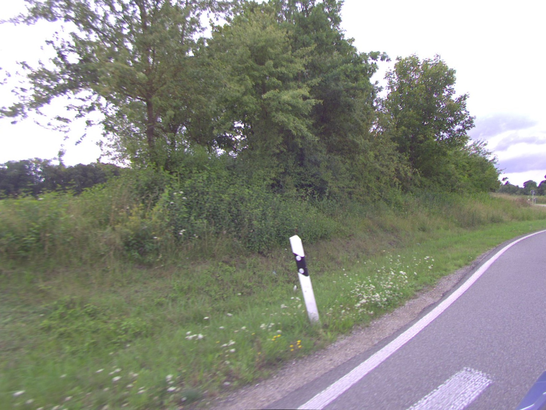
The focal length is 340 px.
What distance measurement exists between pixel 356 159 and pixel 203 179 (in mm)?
8490

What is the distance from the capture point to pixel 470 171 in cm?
2867

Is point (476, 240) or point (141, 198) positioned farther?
point (476, 240)

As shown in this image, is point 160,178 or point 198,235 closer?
point 198,235

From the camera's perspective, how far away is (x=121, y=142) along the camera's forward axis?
35.5ft

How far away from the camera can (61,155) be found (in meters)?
8.47

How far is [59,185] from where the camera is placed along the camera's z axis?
6913 mm

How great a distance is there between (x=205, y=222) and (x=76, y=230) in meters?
2.48

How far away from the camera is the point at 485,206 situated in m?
26.0

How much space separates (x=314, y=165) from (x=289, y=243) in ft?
17.1

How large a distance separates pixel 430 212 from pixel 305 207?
11.2 meters

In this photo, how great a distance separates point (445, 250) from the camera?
31.8 feet

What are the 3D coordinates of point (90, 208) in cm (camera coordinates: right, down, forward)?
(-365, 8, 693)

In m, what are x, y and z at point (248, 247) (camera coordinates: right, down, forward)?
(-0.54, 0.91, 7.50)

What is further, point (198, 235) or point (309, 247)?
point (309, 247)

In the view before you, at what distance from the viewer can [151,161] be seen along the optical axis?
8.87 meters

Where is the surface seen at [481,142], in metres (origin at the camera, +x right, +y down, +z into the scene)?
(21.63, -6.23, 34.27)

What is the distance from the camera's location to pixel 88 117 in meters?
7.18

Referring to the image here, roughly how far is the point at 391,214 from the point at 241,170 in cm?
786

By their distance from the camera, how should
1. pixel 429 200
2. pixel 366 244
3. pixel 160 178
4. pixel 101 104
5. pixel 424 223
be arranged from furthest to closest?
1. pixel 429 200
2. pixel 424 223
3. pixel 366 244
4. pixel 160 178
5. pixel 101 104

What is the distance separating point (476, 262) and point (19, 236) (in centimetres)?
899

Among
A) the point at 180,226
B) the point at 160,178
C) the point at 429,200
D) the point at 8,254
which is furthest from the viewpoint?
the point at 429,200

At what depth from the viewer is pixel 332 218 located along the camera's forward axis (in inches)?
441
